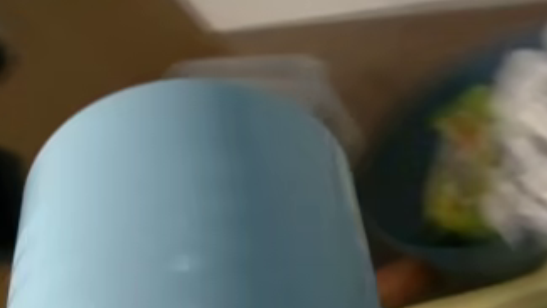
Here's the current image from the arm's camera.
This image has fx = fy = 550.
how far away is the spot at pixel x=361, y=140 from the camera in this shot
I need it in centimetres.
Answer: about 56 centimetres
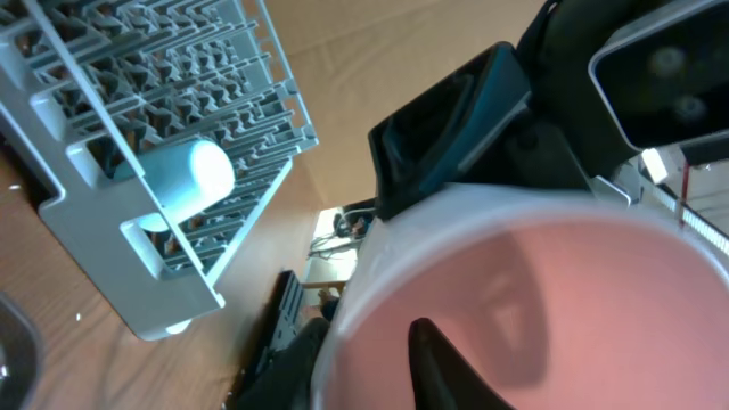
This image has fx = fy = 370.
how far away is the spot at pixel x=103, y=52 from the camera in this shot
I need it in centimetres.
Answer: about 39 centimetres
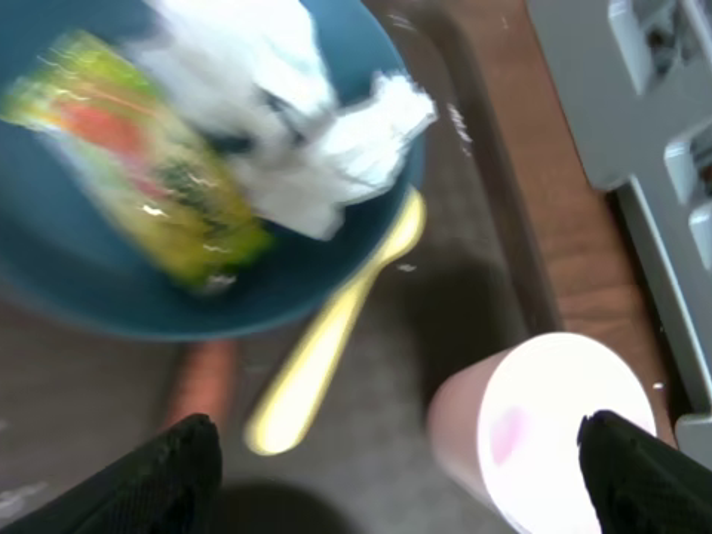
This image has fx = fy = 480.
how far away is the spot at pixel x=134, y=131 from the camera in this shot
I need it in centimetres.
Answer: about 23 centimetres
